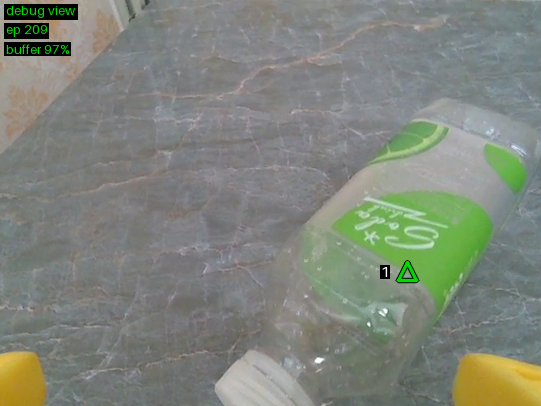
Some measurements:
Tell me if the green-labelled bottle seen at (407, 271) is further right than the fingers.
Yes.
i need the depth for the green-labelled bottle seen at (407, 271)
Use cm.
Roughly 13.3 centimeters.
